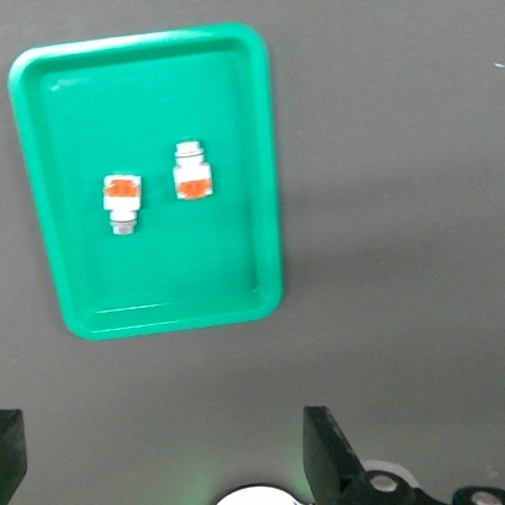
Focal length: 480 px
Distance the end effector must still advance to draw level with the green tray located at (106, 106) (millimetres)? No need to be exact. 375mm
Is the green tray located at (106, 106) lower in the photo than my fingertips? no
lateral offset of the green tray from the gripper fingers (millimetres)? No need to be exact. left by 88mm
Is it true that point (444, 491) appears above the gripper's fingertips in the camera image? no
